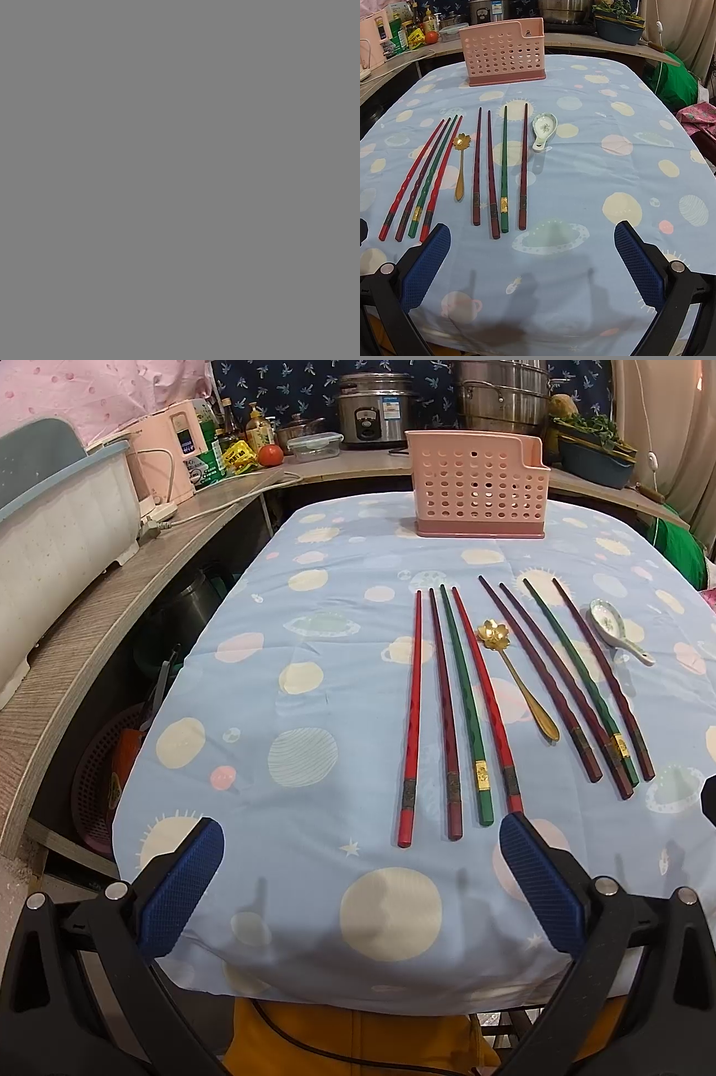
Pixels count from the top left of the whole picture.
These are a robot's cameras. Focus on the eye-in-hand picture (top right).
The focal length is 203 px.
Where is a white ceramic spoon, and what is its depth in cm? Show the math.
Location: (543, 129)
Edge pixels: (533, 132), (554, 132)
Span in the image = 554 - 533 = 21 px
Actual span ≈ 3.2 cm
Distance from the camera = focal length × actual span / span in the image = 203 × 3.2 / 21 = 30.9 cm
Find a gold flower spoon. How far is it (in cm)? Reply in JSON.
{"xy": [461, 166], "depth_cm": 26.4}
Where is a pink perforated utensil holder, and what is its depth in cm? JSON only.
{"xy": [504, 52], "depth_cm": 38.8}
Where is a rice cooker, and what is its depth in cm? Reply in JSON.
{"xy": [493, 4], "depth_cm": 72.5}
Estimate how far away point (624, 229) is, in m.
0.10
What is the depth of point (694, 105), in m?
0.76
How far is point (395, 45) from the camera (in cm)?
65.0
